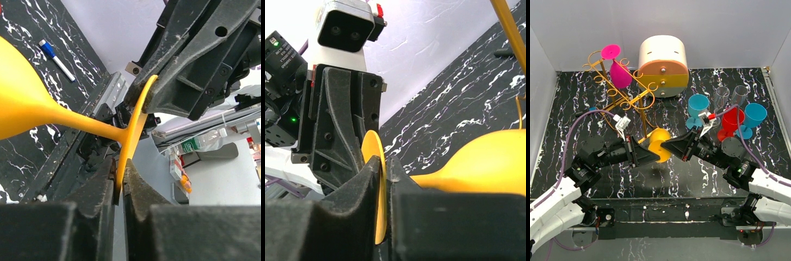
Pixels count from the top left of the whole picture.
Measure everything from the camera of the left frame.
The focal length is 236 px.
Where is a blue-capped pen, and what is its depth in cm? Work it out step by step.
Pixel: (55, 59)
Opposite edges: (41, 40), (71, 81)
Span in pixels = √((71 − 41)² + (81 − 40)²) = 51 px
Real span ≈ 10.6 cm
Depth = focal length × real span ÷ span in pixels = 236 × 10.6 ÷ 51 = 49.1 cm
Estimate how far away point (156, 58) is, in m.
0.14
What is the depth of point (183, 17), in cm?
15.6
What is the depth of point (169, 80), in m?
0.14
